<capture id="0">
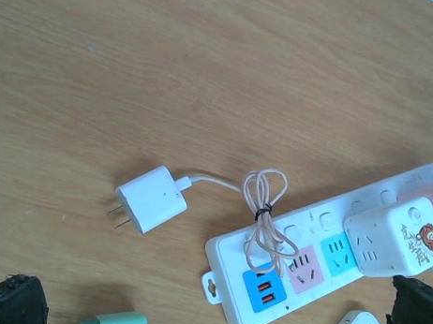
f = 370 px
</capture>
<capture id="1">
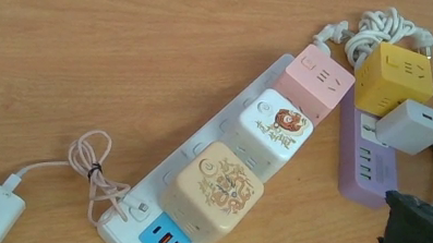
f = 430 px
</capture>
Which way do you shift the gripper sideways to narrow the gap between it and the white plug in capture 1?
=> left
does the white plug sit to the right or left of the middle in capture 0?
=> left
